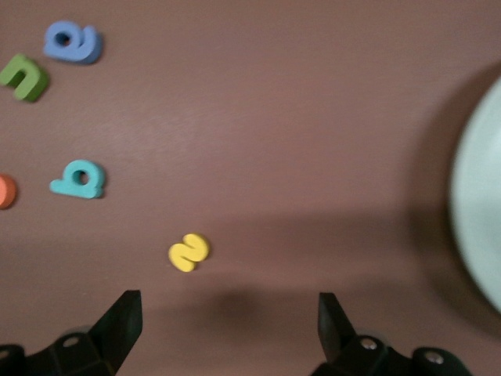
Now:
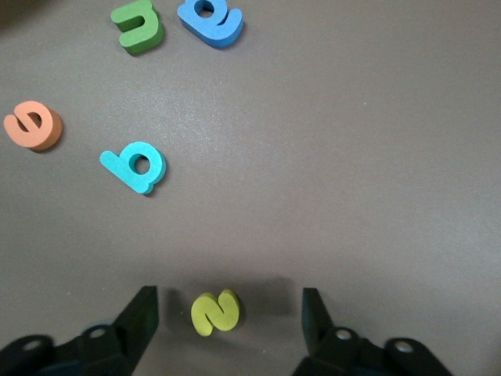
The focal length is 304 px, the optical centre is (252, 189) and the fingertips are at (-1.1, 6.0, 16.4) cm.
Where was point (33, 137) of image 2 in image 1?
out of view
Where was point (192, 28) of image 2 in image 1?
[64, 58]
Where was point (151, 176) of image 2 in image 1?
[93, 182]
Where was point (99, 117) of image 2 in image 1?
[35, 160]
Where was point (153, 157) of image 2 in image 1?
[89, 167]
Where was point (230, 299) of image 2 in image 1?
[195, 238]
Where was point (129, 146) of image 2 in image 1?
[67, 169]
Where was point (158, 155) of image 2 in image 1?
[92, 164]
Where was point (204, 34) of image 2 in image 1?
[75, 58]
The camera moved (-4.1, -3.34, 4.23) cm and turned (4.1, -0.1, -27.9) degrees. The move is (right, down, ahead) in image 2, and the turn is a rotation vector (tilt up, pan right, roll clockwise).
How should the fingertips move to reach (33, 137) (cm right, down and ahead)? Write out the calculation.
In image 1: out of view, so can't triangulate
Depth by eye ≈ 16.3 cm
Right of the camera ≈ -11.9 cm
Down from the camera ≈ -2.8 cm
Offset = (right, down, depth) - fingertips = (-11.9, -2.8, 16.3) - (-1.1, 6.0, 16.4) = (-10.8, -8.8, -0.1) cm
Is that point where the fingertips would close? no
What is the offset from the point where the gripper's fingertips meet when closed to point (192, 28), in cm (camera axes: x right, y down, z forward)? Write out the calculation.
In image 1: (64, 58)
Lens distortion: small
Corrected for the turn = (64, 58) rotated by (-4.1, 0.1, 27.9) degrees = (146, 13)
Disparity in x = 146 - 192 = -46 px
Pixels from centre = 146 - 252 = -106 px
Depth = (focal length · move right - pixels from centre · move ahead) / disparity = (304 · (-4.1) - (-106) · 4.23) / (-46) = (-1246.4 - (-448.38)) / (-46) = -798.02 / (-46) = 17.3 cm
Right of the camera = (x - centre x) · depth / focal length = (192 - 252) · 17.3 / 304 = -3.4 cm
Down from the camera = (y - centre y) · depth / focal length = (28 - 189) · 17.3 / 304 = -9.2 cm
Offset = (right, down, depth) - fingertips = (-3.4, -9.2, 17.3) - (-1.1, 6.0, 16.4) = (-2.3, -15.2, 0.9) cm
Is that point where the fingertips would close? no
